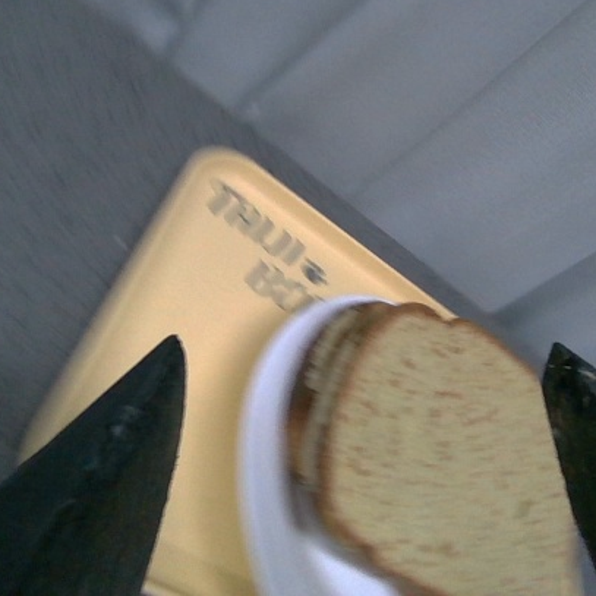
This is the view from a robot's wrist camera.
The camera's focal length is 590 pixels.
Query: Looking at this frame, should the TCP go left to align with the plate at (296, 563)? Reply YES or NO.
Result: YES.
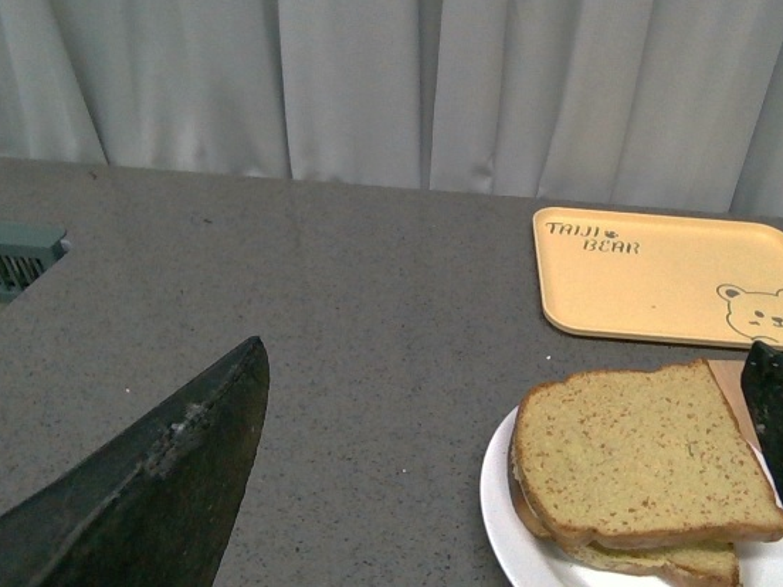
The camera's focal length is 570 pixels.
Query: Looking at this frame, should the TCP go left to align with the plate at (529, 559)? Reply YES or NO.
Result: NO.
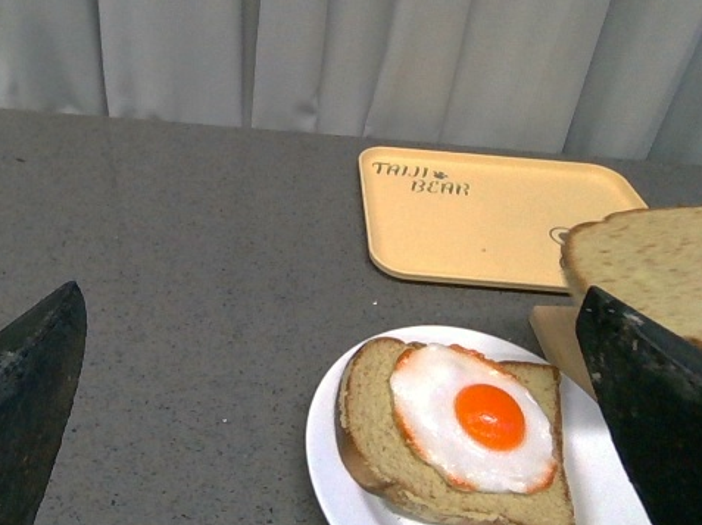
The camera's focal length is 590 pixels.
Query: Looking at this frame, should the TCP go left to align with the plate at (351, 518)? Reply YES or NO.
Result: NO.
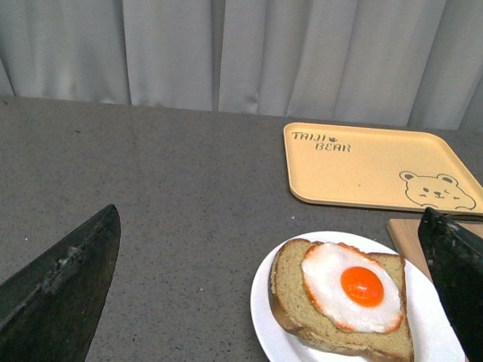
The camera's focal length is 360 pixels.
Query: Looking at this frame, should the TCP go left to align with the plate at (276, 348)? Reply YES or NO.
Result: NO.
